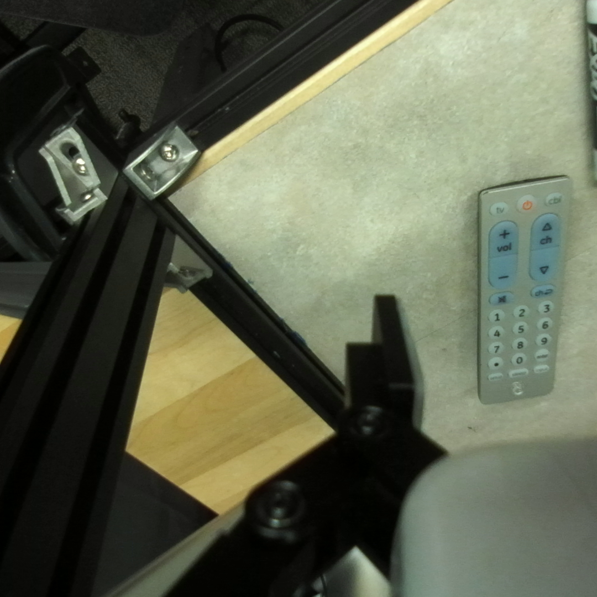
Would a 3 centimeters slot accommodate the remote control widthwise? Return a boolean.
false
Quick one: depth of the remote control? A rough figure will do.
31 centimeters
